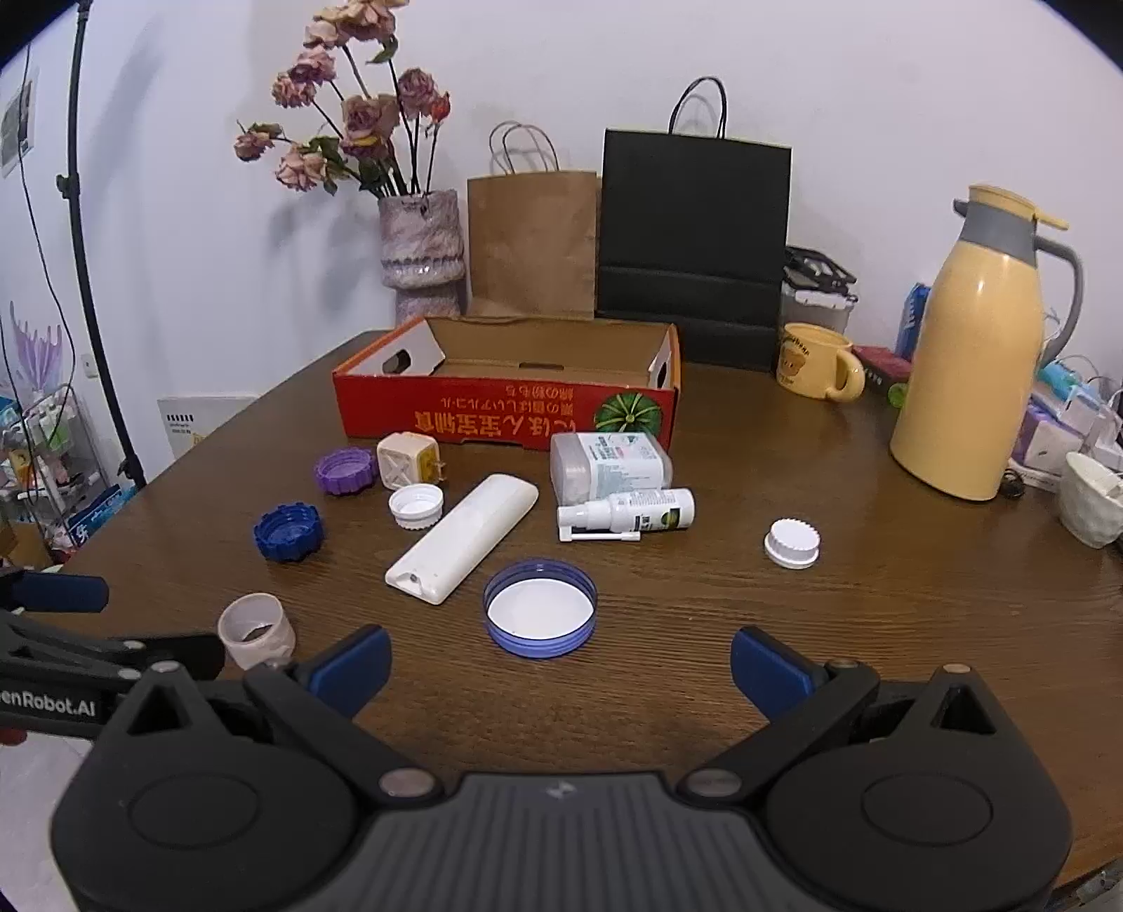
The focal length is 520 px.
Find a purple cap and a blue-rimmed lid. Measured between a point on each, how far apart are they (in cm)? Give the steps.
Purple cap: at (349, 470), depth ≈ 41.6 cm
Blue-rimmed lid: at (540, 606), depth ≈ 30.8 cm
Difference in the image plane ≈ 19.0 cm
Depth difference = 41.6 − 30.8 = 10.8 cm
Straight-line distance = √(difference in the image plane² + depth difference²) = √(19.0² + 10.8²) = 21.9 cm
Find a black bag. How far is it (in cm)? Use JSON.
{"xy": [692, 242], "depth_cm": 61.9}
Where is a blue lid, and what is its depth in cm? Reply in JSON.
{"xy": [290, 530], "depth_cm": 36.2}
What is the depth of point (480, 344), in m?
0.661
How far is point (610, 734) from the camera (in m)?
0.242
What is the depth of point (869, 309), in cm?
70.4
